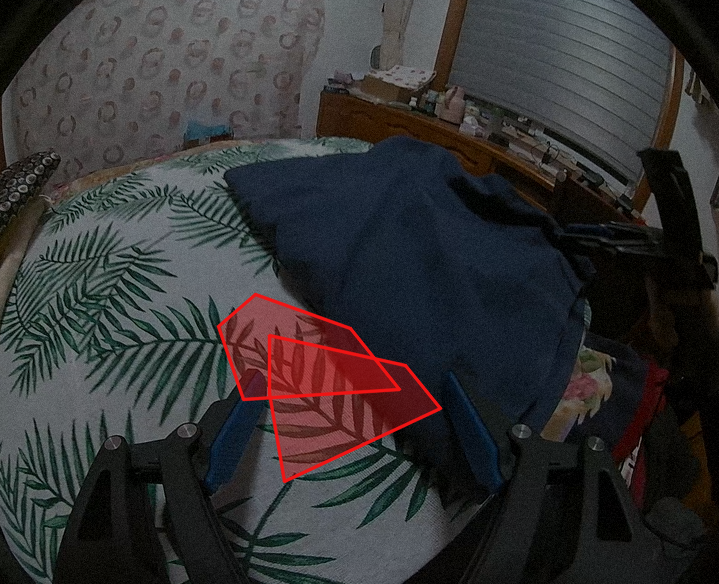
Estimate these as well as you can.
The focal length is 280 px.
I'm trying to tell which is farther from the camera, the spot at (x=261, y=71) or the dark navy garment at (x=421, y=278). The spot at (x=261, y=71).
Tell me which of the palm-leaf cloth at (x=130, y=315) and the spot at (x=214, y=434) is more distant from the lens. The palm-leaf cloth at (x=130, y=315).
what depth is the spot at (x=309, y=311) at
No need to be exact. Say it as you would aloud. Sixteen centimetres.
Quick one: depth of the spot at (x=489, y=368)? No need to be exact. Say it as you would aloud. Twelve centimetres.
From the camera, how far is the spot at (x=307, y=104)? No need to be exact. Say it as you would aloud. One hundred eighty-two centimetres.
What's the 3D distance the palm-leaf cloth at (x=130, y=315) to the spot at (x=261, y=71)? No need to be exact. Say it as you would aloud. Two hundred nine centimetres.
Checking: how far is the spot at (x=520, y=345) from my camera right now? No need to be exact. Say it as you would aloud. Thirteen centimetres.
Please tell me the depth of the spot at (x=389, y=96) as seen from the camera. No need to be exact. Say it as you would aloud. One hundred forty-five centimetres.
